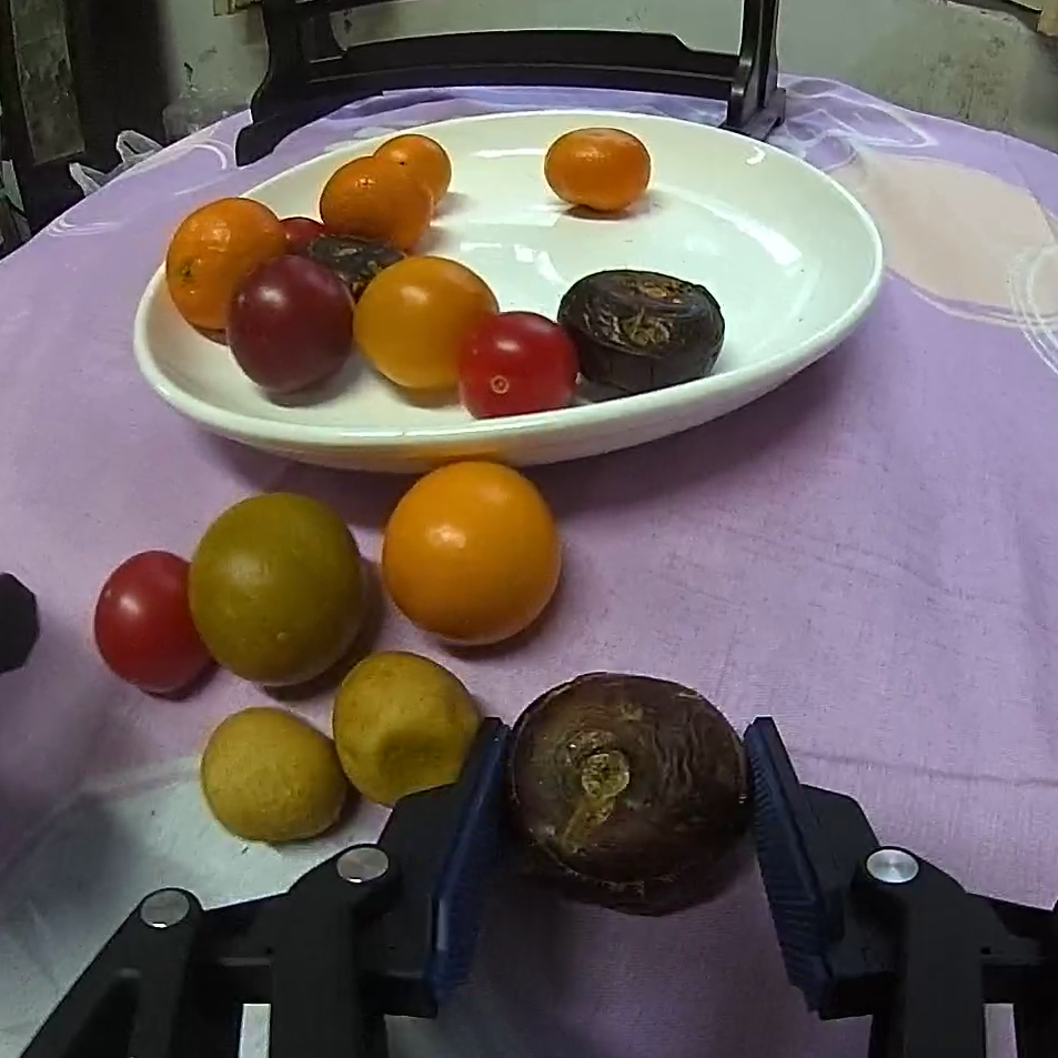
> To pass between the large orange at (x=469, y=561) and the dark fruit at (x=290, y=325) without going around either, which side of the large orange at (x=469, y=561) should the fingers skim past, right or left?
left
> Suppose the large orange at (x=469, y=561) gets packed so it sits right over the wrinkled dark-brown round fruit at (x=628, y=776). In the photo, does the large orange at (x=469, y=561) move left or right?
right
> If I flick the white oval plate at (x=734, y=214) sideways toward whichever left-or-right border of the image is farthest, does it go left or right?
left
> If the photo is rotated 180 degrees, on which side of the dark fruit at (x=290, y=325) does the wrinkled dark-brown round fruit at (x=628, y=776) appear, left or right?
left
